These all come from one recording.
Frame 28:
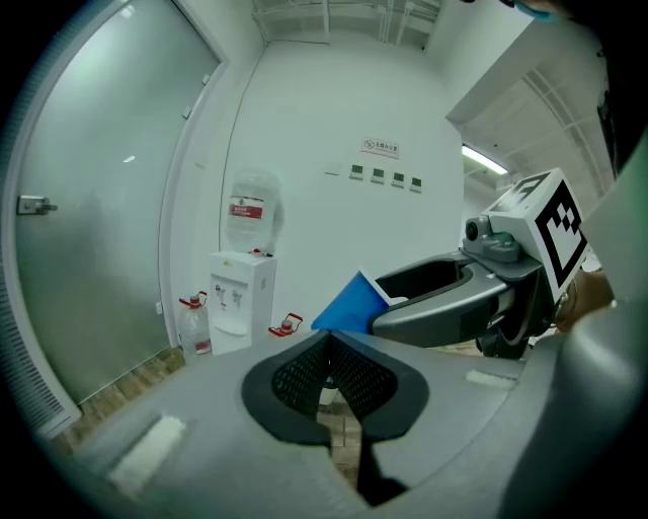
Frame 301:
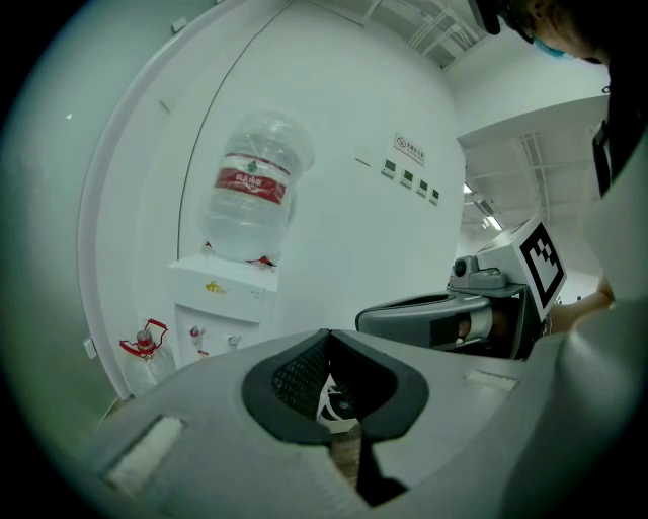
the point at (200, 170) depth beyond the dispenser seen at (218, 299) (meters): 0.136
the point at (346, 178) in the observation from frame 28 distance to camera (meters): 0.863
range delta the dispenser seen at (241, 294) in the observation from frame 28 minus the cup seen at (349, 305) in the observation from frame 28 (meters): 0.595
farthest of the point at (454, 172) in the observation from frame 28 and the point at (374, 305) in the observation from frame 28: point at (454, 172) in the observation from frame 28
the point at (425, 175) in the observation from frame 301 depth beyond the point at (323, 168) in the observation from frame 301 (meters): 0.166
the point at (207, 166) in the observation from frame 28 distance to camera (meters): 0.882
